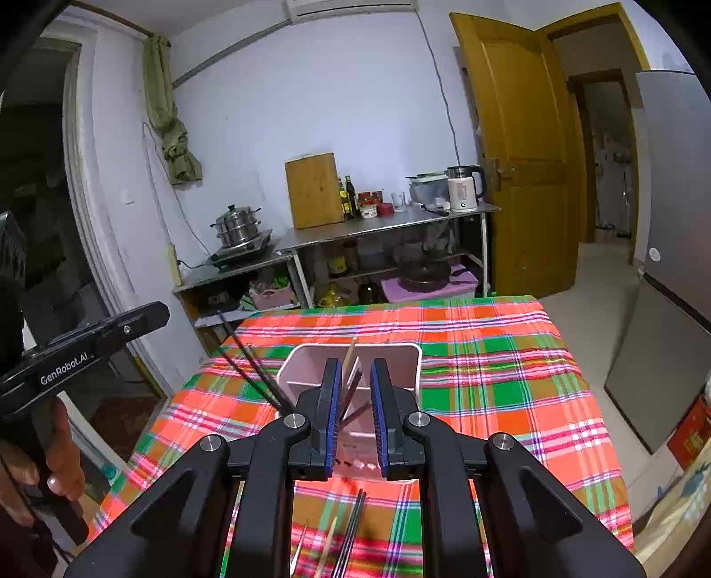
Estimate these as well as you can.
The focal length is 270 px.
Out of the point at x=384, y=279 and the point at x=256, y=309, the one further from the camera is the point at x=384, y=279.
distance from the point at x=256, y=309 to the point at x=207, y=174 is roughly 1.0 m
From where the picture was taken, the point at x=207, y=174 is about 1.5 m away.
